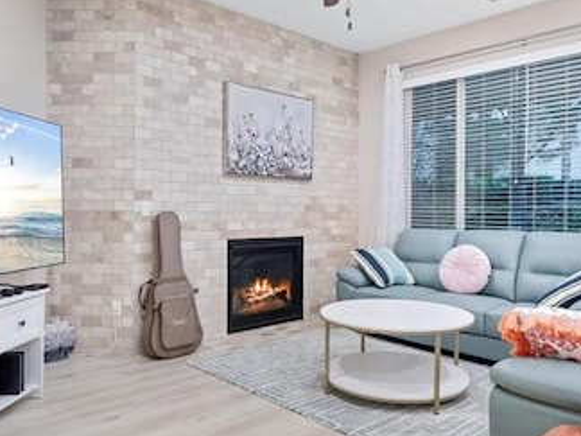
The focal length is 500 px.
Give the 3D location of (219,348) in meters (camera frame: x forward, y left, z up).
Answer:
(4.01, 0.57, -1.06)

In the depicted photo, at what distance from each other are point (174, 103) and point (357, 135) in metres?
2.32

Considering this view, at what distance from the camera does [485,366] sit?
3524 millimetres

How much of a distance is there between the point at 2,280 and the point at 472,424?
3099mm

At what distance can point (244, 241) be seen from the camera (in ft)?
14.9

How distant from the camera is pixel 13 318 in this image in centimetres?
270

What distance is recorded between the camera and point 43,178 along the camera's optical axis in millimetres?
3198

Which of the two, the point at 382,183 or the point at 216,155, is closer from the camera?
the point at 216,155

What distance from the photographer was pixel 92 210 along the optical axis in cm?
383

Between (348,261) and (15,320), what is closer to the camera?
(15,320)

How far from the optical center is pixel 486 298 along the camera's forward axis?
12.9 ft

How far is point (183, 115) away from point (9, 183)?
1579mm

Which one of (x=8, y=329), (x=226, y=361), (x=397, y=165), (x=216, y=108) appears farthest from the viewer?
(x=397, y=165)

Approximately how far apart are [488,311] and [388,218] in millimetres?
1827

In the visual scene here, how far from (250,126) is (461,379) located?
2.78 metres

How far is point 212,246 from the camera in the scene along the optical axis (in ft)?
14.2

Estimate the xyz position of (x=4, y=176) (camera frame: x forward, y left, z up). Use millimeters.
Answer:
(2858, 1622, 233)

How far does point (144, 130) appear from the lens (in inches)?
153

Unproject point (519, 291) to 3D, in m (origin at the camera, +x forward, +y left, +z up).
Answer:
(3.94, -1.84, -0.59)

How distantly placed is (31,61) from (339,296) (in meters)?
3.09

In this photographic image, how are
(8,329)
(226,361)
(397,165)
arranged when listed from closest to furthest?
(8,329), (226,361), (397,165)

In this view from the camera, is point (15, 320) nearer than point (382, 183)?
Yes

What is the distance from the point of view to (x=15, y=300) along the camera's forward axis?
8.81 feet
